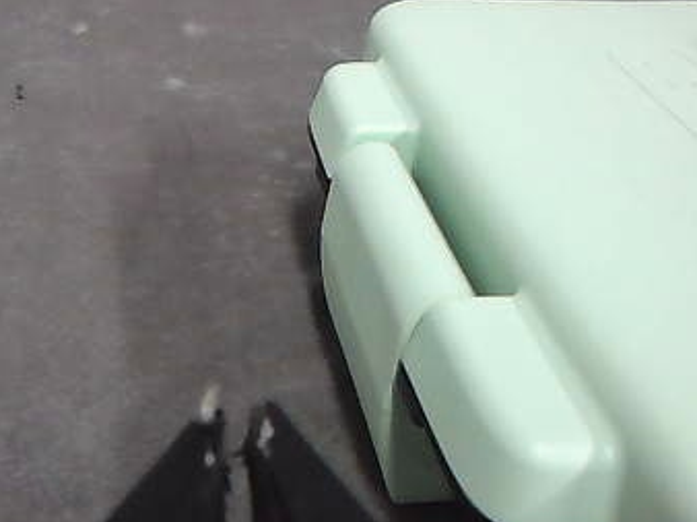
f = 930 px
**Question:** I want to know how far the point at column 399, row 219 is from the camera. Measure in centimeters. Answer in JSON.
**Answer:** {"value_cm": 25.2}

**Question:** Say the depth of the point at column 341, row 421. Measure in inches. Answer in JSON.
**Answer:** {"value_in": 11.3}

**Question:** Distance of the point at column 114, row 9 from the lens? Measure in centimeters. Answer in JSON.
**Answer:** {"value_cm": 52.9}

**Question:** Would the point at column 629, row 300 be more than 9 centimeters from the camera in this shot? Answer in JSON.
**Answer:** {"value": true}

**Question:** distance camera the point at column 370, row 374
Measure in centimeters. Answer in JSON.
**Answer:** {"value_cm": 26.1}

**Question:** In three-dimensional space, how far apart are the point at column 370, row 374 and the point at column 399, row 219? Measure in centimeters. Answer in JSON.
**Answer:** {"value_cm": 4.4}

